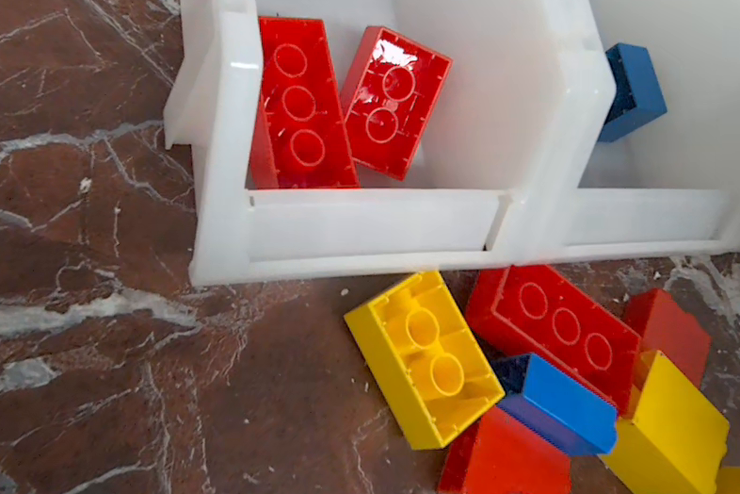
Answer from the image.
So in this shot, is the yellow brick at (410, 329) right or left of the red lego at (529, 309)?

left

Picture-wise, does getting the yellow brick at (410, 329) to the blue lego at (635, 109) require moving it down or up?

up

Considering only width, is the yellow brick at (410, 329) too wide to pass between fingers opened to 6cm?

no

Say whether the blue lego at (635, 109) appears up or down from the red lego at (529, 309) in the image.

up

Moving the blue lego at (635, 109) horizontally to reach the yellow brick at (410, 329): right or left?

left

